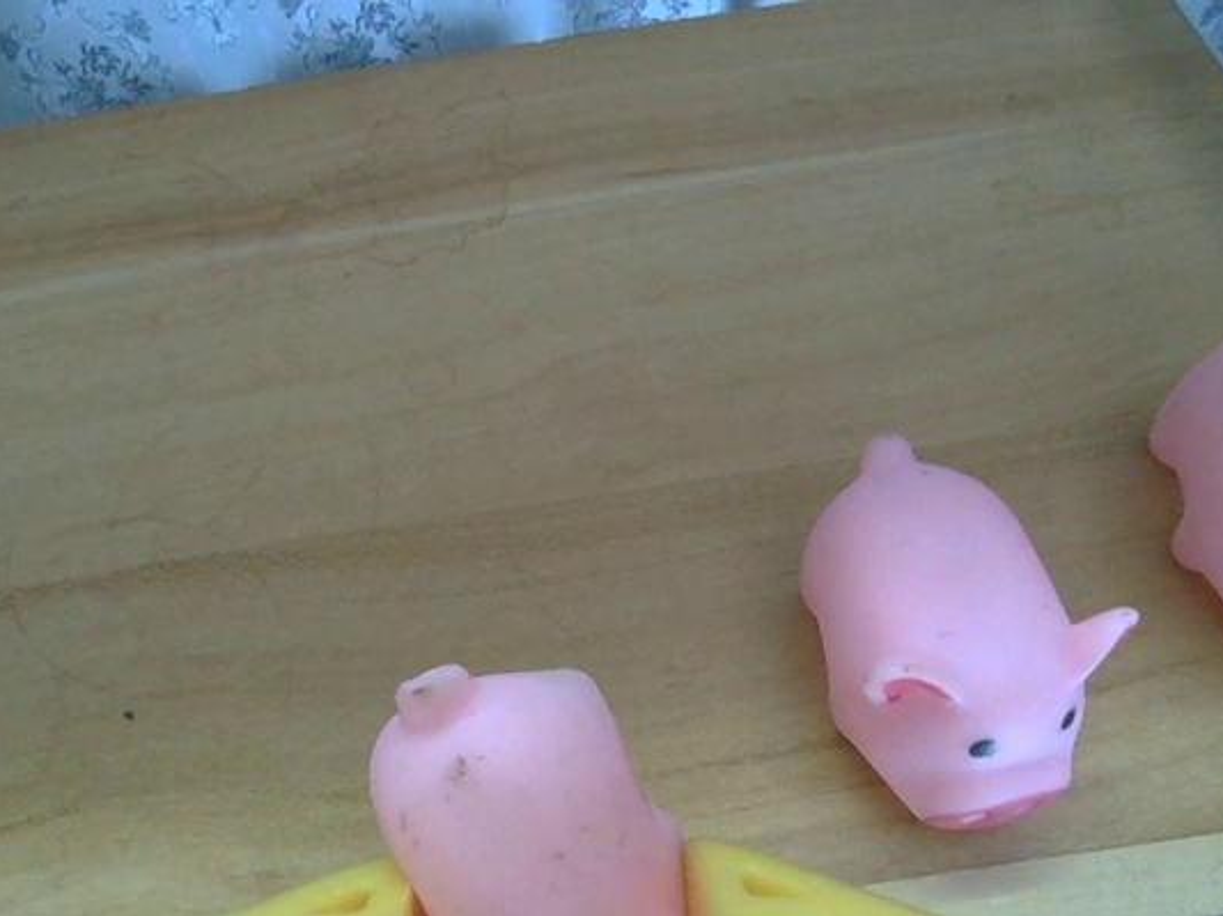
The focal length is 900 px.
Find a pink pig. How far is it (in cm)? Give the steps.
Pixel: (533, 864)
Opposite edges: (418, 899), (681, 861)
Size in pixels = √((681 - 418)² + (899 - 861)²) = 266 px
Actual size ≈ 2.5 cm
Distance = focal length · actual size / size in pixels = 900 · 2.5 / 266 = 8.5 cm
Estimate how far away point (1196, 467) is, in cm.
12.9
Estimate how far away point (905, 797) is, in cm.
11.5
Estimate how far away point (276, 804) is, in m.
0.130
